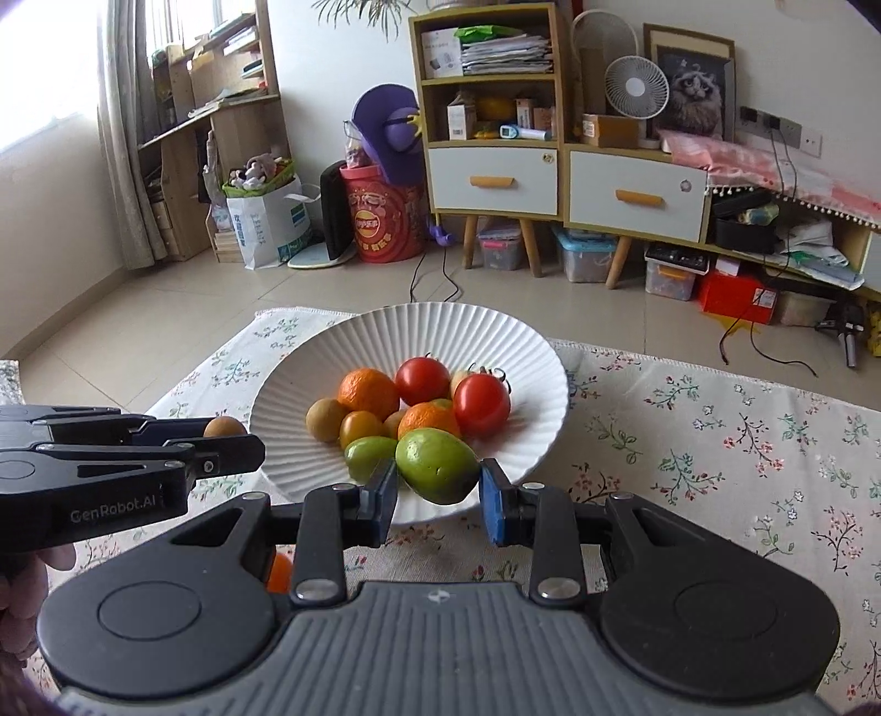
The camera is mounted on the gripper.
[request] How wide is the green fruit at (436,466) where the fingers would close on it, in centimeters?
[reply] I'd put it at 3.0 centimeters.
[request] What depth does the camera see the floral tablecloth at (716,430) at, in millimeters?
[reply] Close to 247 millimeters.
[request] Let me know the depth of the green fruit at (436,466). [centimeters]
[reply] 13.0 centimeters from the camera.
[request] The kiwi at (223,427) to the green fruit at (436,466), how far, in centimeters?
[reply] 11.2 centimeters
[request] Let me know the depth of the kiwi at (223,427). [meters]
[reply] Around 0.176 meters.
